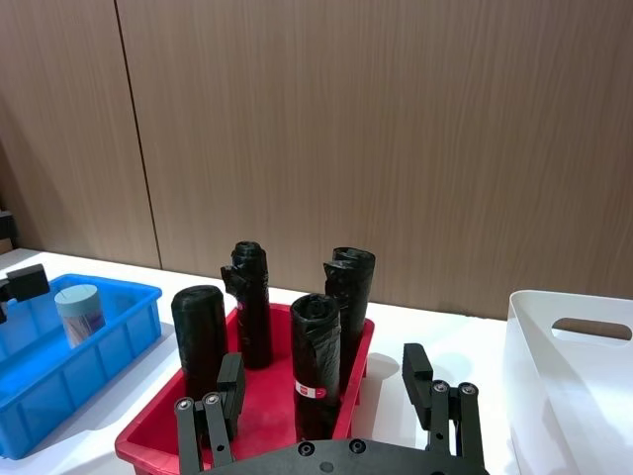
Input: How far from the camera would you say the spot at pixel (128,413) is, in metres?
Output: 0.424 metres
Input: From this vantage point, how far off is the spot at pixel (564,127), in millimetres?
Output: 472 millimetres
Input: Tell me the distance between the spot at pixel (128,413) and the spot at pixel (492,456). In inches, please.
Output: 14.9 inches
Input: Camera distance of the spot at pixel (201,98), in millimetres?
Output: 610 millimetres
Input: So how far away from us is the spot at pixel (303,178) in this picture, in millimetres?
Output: 605 millimetres
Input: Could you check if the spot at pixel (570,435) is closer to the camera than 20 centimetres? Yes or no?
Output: No
